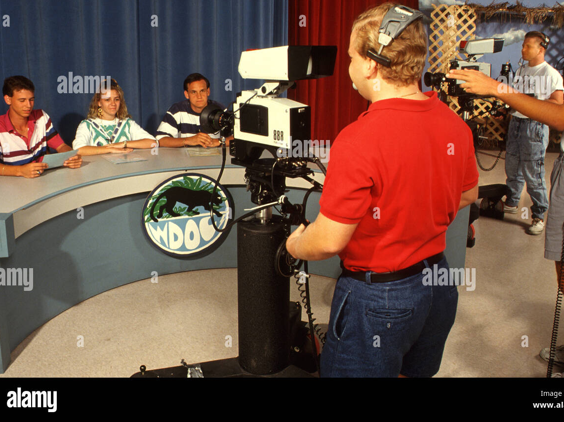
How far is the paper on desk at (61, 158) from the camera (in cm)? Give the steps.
Opposite edges: (42, 159), (76, 153)
Real span ≈ 16.2 cm
Span in the image = √((76 - 42)² + (159 - 153)²) = 35 px
Focal length ≈ 500 px
Distance from the camera = focal length × real span / span in the image = 500 × 16.2 / 35 = 231.4 cm
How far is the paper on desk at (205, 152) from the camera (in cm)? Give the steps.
Opposite edges: (186, 152), (220, 150)
Real span ≈ 19.3 cm
Span in the image = √((220 - 186)² + (152 - 150)²) = 34 px
Distance from the camera = focal length × real span / span in the image = 500 × 19.3 / 34 = 283.8 cm
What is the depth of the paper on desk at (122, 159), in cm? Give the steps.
Opposite edges: (106, 159), (145, 157)
Real span ≈ 20.2 cm
Span in the image = √((145 - 106)² + (159 - 157)²) = 39 px
Distance from the camera = focal length × real span / span in the image = 500 × 20.2 / 39 = 259.0 cm
